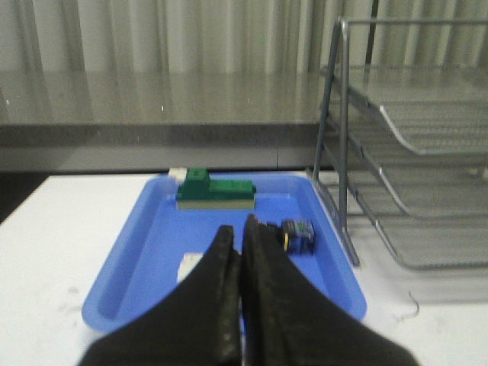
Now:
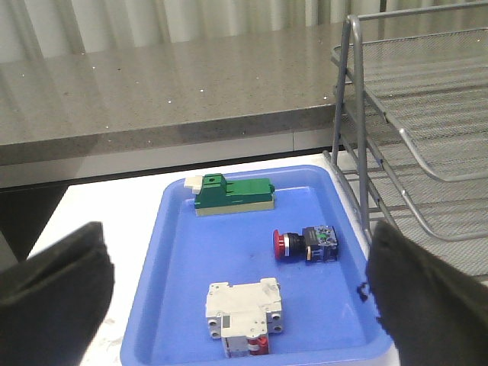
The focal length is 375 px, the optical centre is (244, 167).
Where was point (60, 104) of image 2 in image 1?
[54, 103]
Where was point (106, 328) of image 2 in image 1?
[68, 296]
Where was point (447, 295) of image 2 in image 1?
on the gripper
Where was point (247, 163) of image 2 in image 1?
[231, 172]
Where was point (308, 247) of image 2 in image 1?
[286, 235]
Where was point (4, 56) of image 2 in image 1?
[3, 64]
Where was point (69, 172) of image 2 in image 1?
[53, 163]
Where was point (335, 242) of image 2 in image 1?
[312, 234]
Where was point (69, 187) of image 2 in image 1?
[49, 176]
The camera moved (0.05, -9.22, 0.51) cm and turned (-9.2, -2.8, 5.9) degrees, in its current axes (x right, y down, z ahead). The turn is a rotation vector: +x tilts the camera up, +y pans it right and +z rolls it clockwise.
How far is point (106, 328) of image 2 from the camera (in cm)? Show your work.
In image 1: (68, 296)
Lens distortion: small
Without the rotation = (68, 296) rotated by (9.2, 2.8, -5.9) degrees = (107, 245)
Disparity in y = 245 − 328 = -83 px
Pixels from centre = 245 − 167 = 78 px
Depth = (focal length × move down − pixels from centre × move ahead) ÷ disparity = (375 × (-9.22) − 78 × 0.51) ÷ (-83) = (-3457.5 − 39.78) ÷ (-83) = -3497.28 ÷ (-83) = 42.1 cm
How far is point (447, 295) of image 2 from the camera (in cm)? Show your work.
In image 1: it moves with the camera, so can't triangulate
Depth by eye ≈ 7.5 cm
